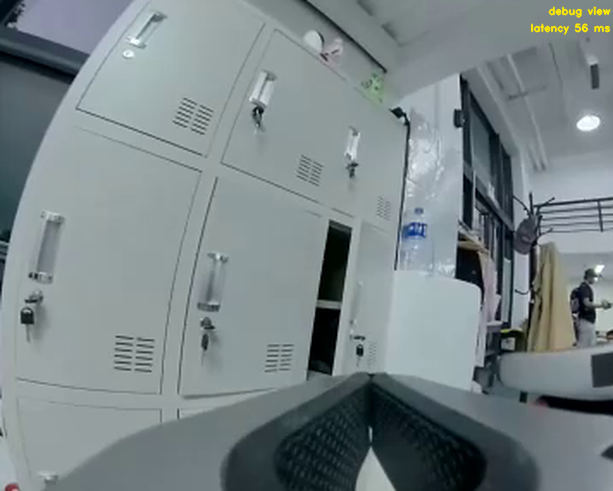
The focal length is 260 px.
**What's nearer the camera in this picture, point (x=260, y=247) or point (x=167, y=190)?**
point (x=167, y=190)

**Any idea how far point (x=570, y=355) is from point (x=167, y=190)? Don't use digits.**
fifty-six centimetres

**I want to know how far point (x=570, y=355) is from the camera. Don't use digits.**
nine centimetres

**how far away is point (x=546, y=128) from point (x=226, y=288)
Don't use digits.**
six hundred sixty-four centimetres

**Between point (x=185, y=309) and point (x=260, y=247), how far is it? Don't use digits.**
nineteen centimetres

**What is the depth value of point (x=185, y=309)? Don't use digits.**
forty-six centimetres

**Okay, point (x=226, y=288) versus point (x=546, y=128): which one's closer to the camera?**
point (x=226, y=288)

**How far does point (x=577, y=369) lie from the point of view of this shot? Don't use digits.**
nine centimetres

